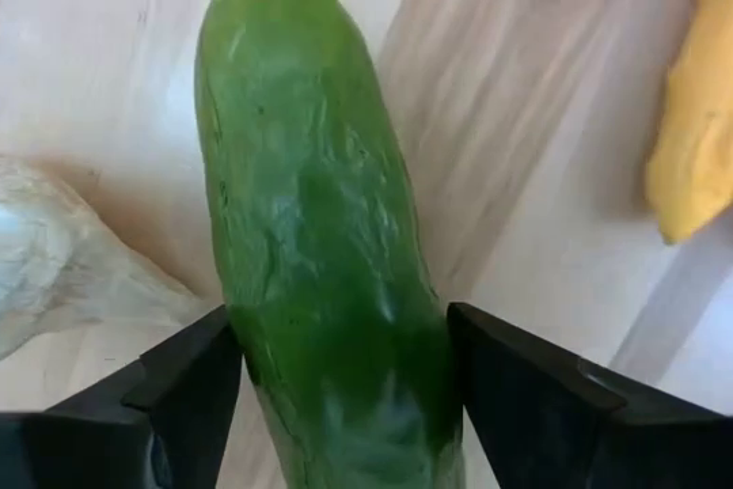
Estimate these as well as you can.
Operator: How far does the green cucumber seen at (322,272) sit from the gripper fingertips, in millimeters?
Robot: 36 millimeters.
